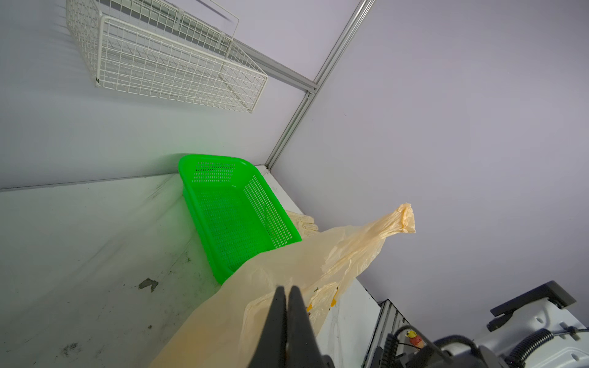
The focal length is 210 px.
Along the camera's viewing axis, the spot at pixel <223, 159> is 0.663 m out.
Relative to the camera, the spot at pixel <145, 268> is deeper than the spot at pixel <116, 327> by 0.082 m.
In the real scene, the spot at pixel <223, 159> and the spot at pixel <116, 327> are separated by 0.439 m, point to point.
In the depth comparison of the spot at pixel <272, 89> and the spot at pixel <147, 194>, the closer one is the spot at pixel <147, 194>.
